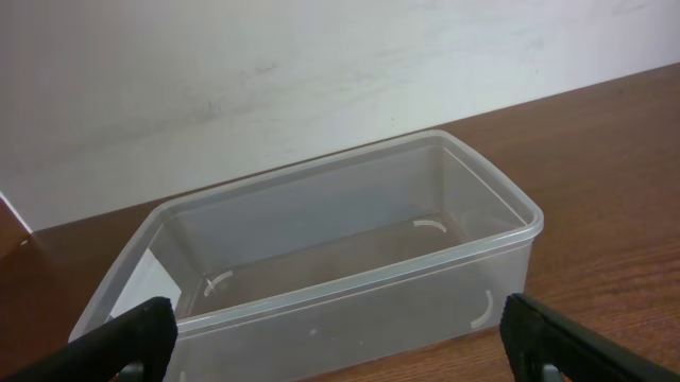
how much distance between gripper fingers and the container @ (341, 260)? 28.2 cm
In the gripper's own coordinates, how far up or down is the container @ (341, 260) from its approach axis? down 15.9 cm
